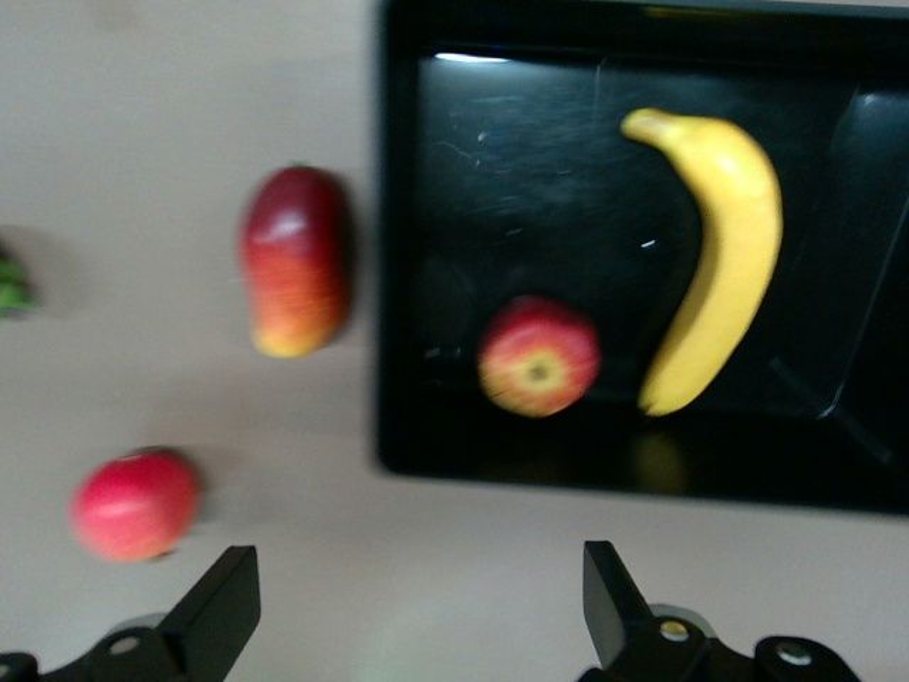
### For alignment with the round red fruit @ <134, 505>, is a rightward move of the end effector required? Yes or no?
no

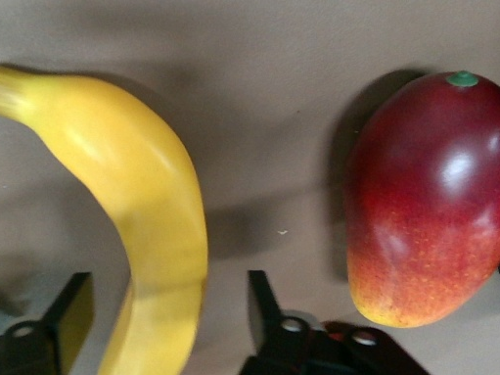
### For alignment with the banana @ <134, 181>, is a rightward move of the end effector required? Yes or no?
no

